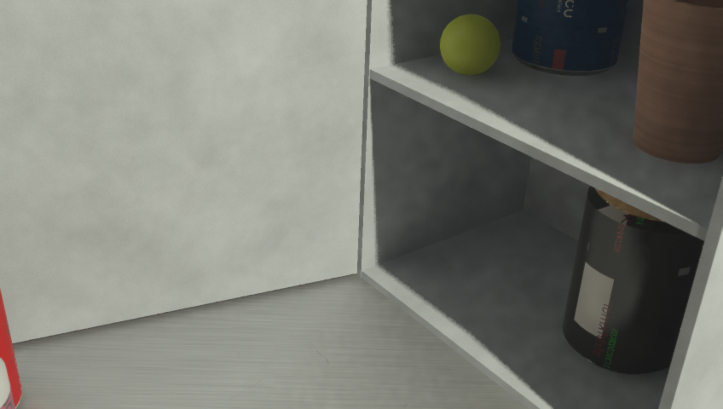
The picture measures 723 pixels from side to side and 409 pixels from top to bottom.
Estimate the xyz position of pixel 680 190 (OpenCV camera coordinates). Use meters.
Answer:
(0.159, -0.007, 0.400)

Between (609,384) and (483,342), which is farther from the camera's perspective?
(483,342)

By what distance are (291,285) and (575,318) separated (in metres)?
0.21

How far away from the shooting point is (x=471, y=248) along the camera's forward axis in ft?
2.16

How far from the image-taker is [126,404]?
495mm

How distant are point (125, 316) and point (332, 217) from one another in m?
0.16

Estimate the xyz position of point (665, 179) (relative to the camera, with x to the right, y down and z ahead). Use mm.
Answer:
(155, -13, 411)

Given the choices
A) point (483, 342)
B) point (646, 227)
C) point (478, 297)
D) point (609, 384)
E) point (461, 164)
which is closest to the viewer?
point (646, 227)

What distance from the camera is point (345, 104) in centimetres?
55.5

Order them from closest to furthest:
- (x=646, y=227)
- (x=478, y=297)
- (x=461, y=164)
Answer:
(x=646, y=227), (x=478, y=297), (x=461, y=164)

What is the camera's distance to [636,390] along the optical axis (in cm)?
51.2

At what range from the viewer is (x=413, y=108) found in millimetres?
586

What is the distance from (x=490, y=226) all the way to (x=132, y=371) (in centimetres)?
32.3

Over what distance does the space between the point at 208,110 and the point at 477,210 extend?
0.865 ft

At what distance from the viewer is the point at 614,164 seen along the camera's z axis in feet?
1.40

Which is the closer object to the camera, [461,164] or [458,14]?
[458,14]

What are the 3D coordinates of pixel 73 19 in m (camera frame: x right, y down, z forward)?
(-0.164, -0.106, 0.460)

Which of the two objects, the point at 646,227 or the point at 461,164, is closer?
the point at 646,227

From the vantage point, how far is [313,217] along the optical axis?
58.7 centimetres

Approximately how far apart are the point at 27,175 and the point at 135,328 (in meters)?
0.13

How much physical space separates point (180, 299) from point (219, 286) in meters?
0.03

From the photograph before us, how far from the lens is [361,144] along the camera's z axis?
577 mm

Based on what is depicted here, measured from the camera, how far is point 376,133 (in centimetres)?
57.4
